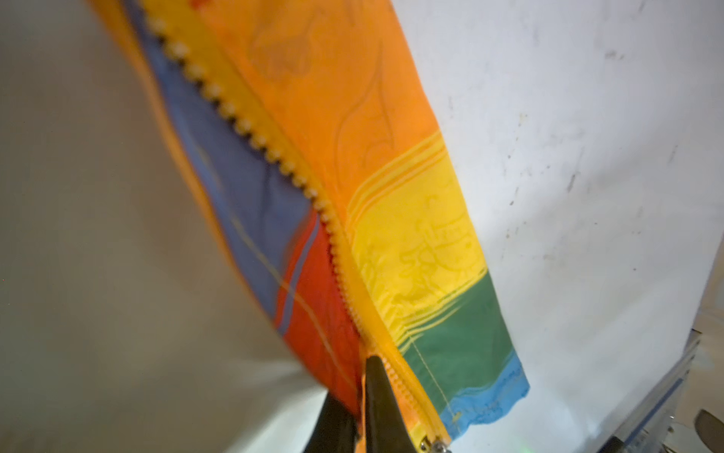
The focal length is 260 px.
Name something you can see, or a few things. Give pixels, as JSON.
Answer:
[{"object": "orange zipper tape", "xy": [362, 378]}, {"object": "silver zipper slider", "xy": [433, 446]}]

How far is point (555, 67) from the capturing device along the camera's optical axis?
106mm

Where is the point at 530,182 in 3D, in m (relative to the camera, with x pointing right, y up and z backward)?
(0.079, 0.019, -0.118)

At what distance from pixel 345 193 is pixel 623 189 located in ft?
0.61

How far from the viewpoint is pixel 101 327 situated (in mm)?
60

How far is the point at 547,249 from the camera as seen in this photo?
139 millimetres

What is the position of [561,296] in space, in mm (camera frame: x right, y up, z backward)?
(127, -41, -161)

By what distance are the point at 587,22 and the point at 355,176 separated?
12.1 centimetres

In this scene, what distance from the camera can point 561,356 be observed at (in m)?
0.19

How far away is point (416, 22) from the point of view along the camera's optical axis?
0.08 meters

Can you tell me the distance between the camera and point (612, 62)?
0.395 feet

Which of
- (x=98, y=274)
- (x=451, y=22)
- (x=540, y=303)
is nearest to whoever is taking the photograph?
(x=98, y=274)

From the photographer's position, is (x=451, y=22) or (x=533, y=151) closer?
(x=451, y=22)

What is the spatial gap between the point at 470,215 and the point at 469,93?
0.04 metres

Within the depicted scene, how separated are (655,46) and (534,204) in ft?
0.34

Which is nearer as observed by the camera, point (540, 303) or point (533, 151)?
point (533, 151)

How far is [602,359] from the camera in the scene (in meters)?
0.22

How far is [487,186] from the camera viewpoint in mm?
107
